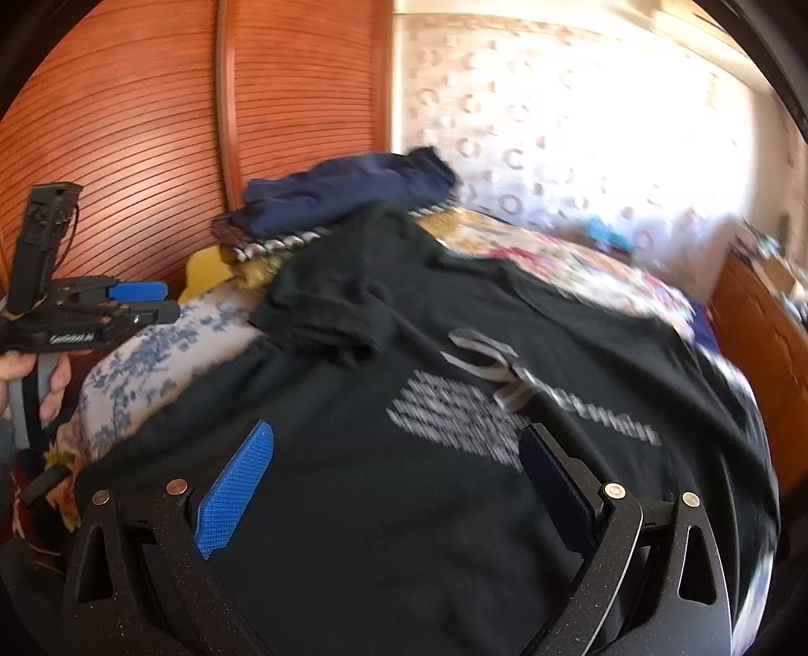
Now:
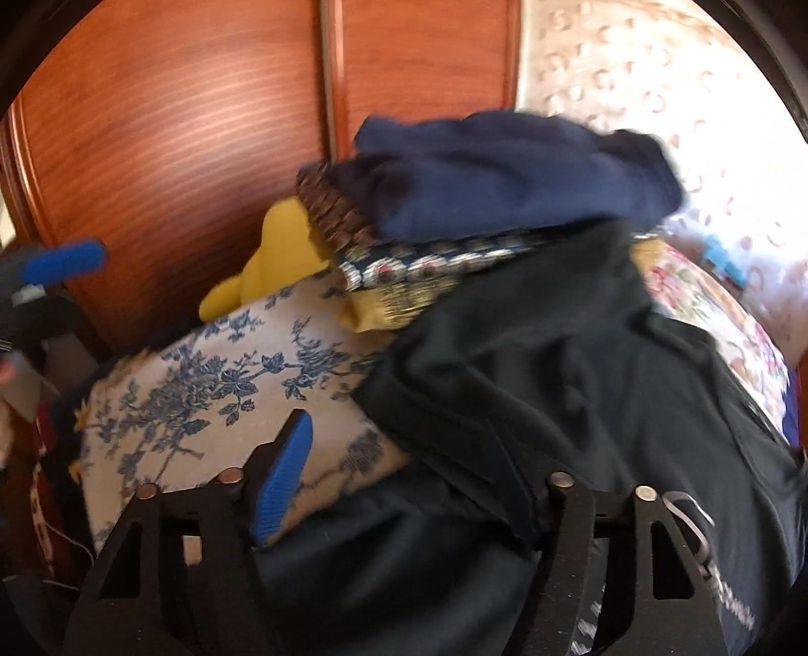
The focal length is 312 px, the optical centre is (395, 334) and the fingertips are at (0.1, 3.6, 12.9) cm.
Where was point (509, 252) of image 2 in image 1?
[318, 234]
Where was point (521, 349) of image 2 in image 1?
[335, 281]
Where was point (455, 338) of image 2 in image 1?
[296, 280]
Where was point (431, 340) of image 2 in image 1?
[284, 283]
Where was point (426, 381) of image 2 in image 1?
[283, 301]
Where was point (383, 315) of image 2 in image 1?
[259, 276]
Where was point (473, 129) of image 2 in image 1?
[307, 176]
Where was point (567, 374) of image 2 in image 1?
[365, 289]
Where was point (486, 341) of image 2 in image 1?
[313, 279]
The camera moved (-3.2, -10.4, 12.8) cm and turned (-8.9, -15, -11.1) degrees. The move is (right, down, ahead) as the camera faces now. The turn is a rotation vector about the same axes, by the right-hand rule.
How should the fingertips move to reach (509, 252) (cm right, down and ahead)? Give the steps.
Same point in image 1: (318, 234)
Lens distortion: too large to triangulate
Estimated depth ≈ 13.5 cm
Right of the camera ≈ 5.3 cm
Down from the camera ≈ -3.8 cm
From the fingertips = (right, down, depth) - fingertips = (5.3, -3.8, 13.5) - (0.1, 3.6, 12.9) = (5.2, -7.4, 0.6) cm
Would the fingertips close on that exact spot? no
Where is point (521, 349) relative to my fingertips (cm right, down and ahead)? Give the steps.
Same point in image 1: (335, 281)
Lens distortion: small
Corrected for the turn = (335, 281) rotated by (8.9, 15, 11.1) degrees = (433, 227)
Shift in y = 227 - 349 = -122 px
Pixels from centre = 227 - 334 = -107 px
Depth = (focal length · move down - pixels from centre · move ahead) / shift = (312 · (-10.4) - (-107) · 12.8) / (-122) = (-3244.8 - (-1369.6)) / (-122) = -1875.2 / (-122) = 15.4 cm
Right of the camera ≈ 6.5 cm
Down from the camera ≈ 0.8 cm
From the fingertips = (right, down, depth) - fingertips = (6.5, 0.8, 15.4) - (0.1, 3.6, 12.9) = (6.4, -2.8, 2.5) cm
Would the fingertips close on that exact spot? no
